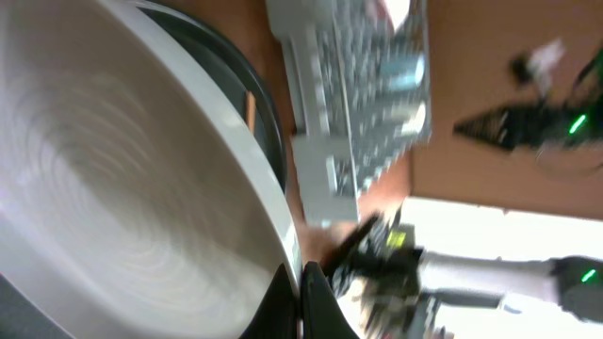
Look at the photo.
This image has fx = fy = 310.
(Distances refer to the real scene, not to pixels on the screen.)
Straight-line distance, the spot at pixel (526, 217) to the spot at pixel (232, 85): 109 centimetres.
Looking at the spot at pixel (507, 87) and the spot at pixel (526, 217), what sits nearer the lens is the spot at pixel (507, 87).
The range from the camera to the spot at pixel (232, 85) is 39 centimetres.
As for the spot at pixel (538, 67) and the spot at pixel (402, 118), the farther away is the spot at pixel (402, 118).
